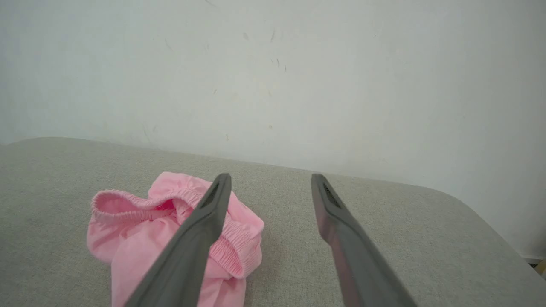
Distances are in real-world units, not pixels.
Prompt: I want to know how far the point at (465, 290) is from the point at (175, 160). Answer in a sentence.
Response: The segment joining the point at (465, 290) and the point at (175, 160) has a length of 0.499 meters.

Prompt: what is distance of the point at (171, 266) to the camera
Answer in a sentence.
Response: From where the picture was taken, the point at (171, 266) is about 0.063 meters away.

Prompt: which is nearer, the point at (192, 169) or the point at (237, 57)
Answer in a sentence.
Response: For the point at (192, 169) versus the point at (237, 57), closer to the camera is the point at (192, 169).

